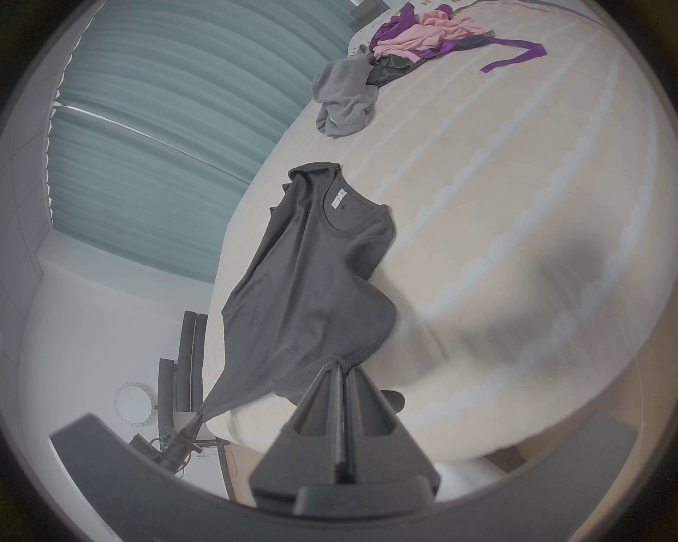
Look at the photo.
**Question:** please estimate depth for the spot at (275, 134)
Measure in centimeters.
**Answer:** approximately 121.0 centimeters

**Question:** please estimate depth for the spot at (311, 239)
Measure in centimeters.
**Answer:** approximately 28.7 centimeters

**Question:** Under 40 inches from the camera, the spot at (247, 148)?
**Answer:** no

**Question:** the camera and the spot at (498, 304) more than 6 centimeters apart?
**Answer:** yes

